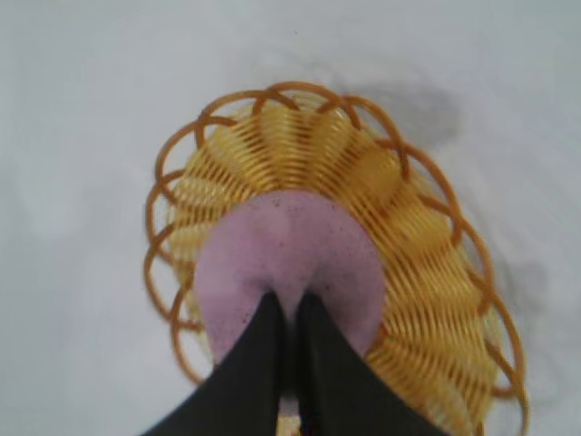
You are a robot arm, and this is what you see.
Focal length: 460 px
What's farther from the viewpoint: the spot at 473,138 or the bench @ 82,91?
the bench @ 82,91
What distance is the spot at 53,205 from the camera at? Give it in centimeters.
26.1 centimeters
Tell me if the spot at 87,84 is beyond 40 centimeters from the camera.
nope
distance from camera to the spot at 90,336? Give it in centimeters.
26.5 centimeters
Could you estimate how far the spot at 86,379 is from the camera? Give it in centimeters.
26.7 centimeters
